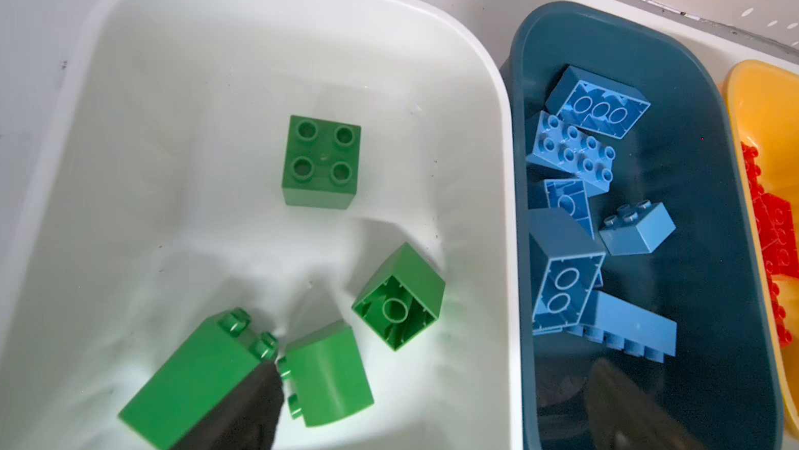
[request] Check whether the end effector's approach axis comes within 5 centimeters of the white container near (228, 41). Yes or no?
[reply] no
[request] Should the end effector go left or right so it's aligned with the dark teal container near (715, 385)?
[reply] right
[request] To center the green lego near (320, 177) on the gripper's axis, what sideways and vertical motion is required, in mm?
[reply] left 48 millimeters; up 20 millimeters
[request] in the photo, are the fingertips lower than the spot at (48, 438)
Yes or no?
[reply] no
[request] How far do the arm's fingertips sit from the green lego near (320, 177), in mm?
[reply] about 92 millimeters
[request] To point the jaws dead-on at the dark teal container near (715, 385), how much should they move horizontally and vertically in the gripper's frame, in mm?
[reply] right 172 millimeters; down 109 millimeters
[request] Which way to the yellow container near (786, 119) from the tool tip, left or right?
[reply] right
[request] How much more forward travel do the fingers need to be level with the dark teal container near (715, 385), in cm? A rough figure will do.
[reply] about 7 centimeters
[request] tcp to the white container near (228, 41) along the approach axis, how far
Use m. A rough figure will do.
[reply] about 0.12 meters
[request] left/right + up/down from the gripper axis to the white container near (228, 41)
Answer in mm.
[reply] left 99 millimeters; up 68 millimeters
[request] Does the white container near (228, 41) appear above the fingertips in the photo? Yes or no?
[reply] yes
